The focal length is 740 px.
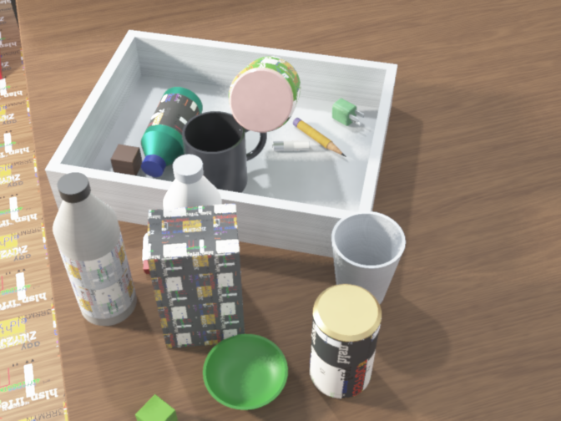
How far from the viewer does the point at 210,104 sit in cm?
109.7

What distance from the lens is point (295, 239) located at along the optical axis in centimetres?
90.1

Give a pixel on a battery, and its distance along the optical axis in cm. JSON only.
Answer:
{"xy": [290, 145], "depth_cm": 102.2}

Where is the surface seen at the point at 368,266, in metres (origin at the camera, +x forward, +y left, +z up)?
(0.779, -0.093, -0.059)

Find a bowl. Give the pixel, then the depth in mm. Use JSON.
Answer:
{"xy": [245, 372], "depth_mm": 801}

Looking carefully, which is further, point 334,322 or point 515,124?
point 515,124

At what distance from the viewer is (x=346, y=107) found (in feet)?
3.44

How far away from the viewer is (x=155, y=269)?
71.6cm

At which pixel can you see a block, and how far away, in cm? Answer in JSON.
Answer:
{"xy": [126, 159], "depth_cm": 97.7}

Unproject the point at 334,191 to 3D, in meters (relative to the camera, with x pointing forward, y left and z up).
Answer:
(0.981, -0.071, 0.025)

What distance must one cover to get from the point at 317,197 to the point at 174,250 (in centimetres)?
30.7

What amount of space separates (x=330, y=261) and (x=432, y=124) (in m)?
0.29

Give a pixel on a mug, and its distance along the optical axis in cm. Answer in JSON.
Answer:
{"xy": [217, 139], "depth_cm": 98.7}

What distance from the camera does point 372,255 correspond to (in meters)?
0.87

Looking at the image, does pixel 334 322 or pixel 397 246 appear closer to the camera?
pixel 334 322

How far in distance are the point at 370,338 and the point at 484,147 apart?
0.44m

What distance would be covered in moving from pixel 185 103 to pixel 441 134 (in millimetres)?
364

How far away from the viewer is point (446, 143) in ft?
3.43

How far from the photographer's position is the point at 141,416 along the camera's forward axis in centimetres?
74.0

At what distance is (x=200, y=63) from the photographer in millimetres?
1101

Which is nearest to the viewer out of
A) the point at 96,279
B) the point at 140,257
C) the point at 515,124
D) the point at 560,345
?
the point at 96,279
